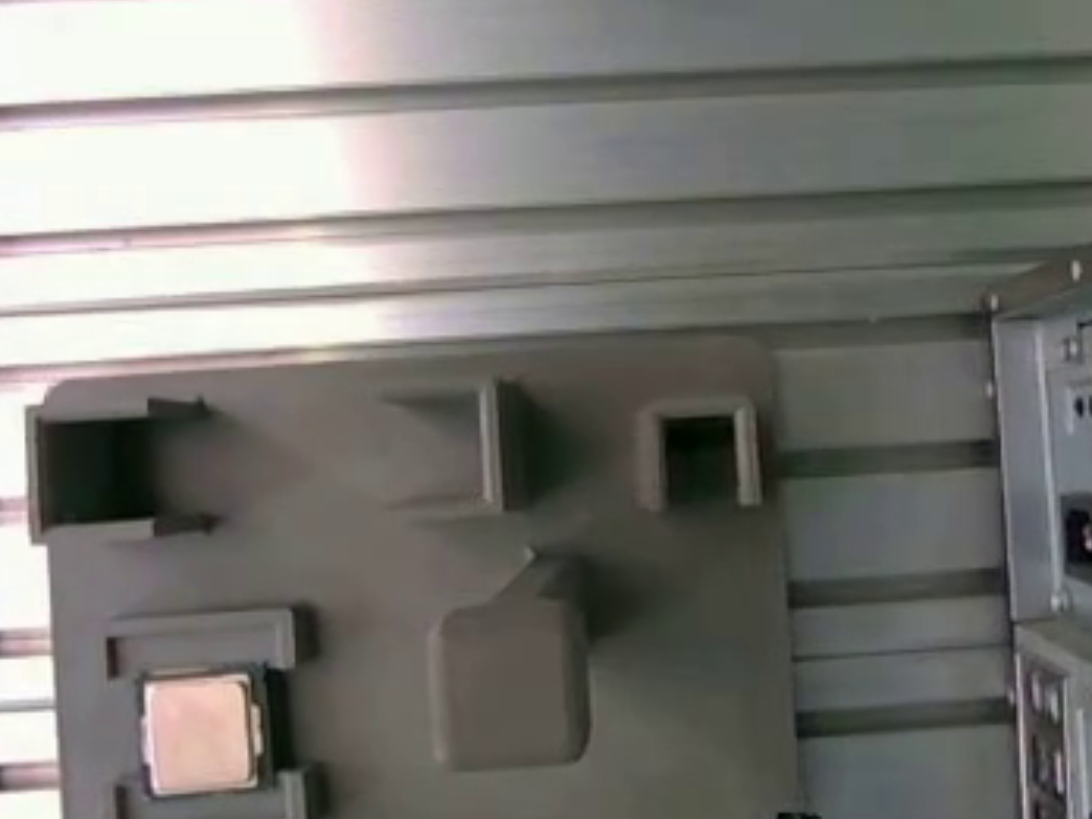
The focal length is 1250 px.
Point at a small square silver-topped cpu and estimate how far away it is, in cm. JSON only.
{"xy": [202, 717], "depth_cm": 35.3}
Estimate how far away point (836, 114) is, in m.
0.388
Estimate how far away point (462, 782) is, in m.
0.369
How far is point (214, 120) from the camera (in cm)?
38.0
